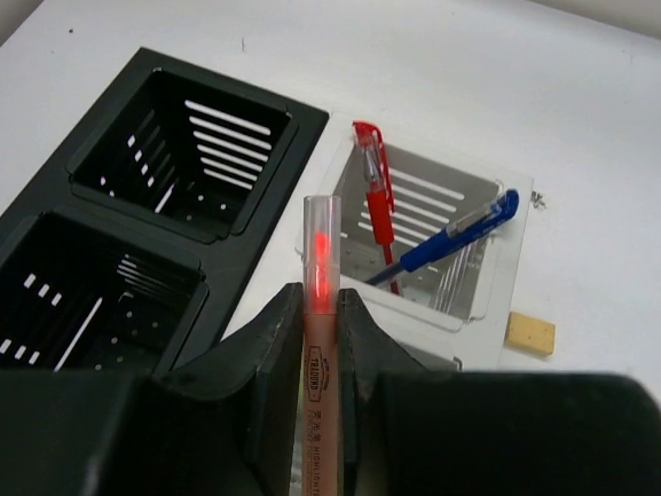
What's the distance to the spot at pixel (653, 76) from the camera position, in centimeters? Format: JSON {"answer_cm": 44.6}
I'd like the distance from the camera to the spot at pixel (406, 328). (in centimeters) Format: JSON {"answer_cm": 17.8}
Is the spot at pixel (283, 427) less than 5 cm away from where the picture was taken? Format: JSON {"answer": false}
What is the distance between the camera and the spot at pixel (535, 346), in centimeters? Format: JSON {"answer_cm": 30.5}
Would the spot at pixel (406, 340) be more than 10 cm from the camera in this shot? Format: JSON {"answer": true}
